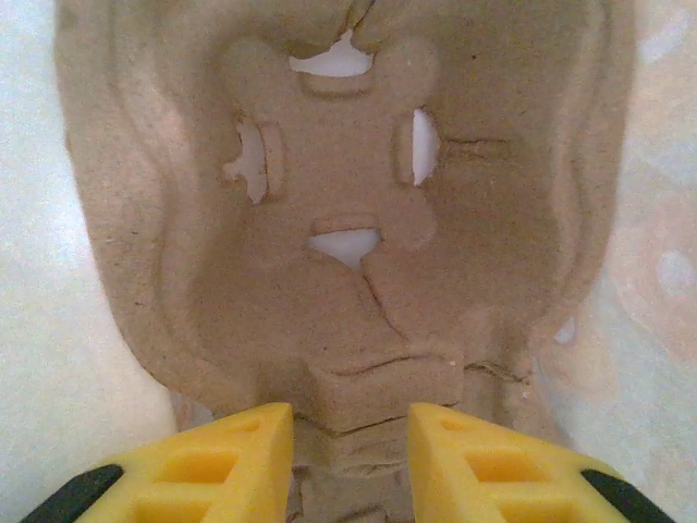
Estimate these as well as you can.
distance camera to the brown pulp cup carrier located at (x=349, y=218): 5 in
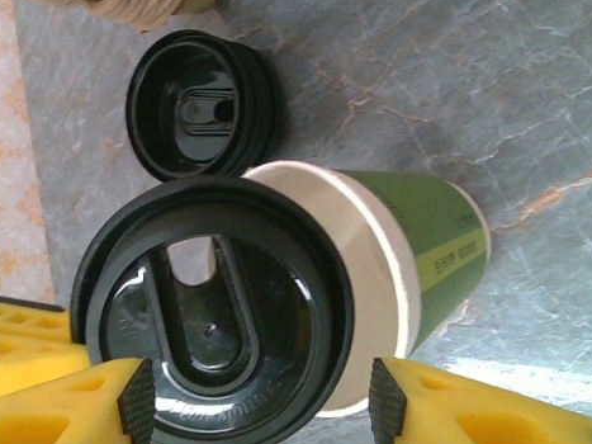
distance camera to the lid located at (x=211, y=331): 6 in
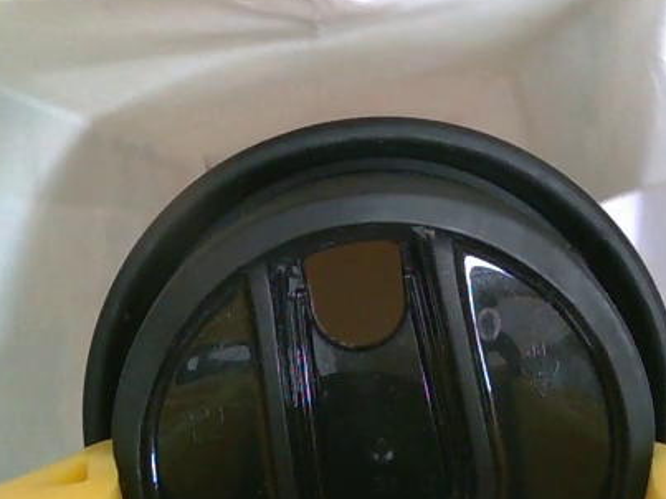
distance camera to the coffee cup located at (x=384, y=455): 3 in
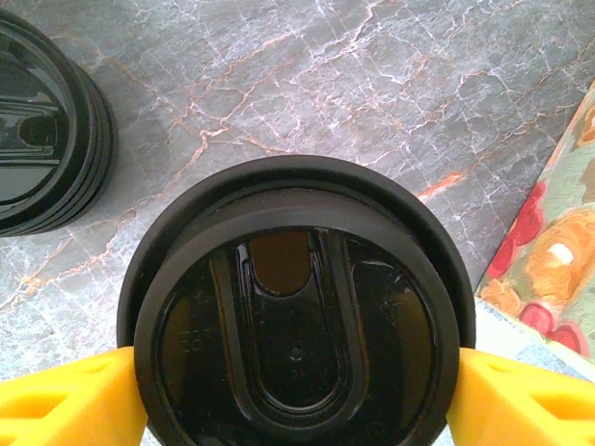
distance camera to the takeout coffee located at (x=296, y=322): 3 in
